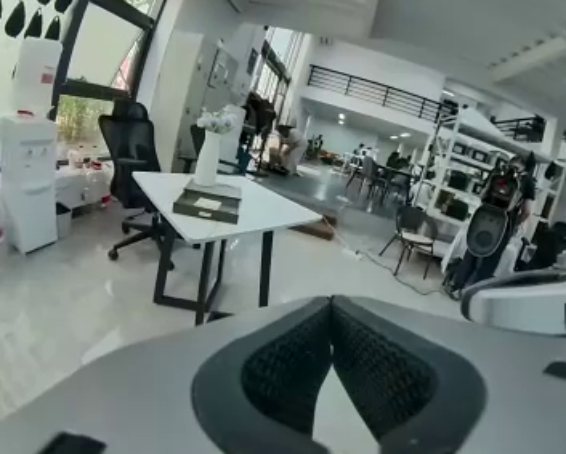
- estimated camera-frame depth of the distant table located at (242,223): 0.93 metres.
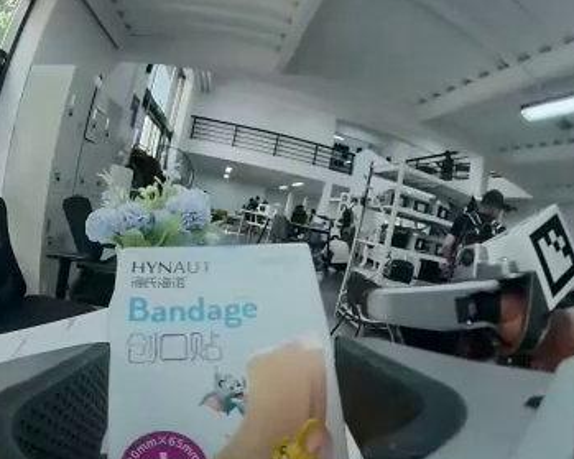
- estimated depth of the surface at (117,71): 2.25 metres.
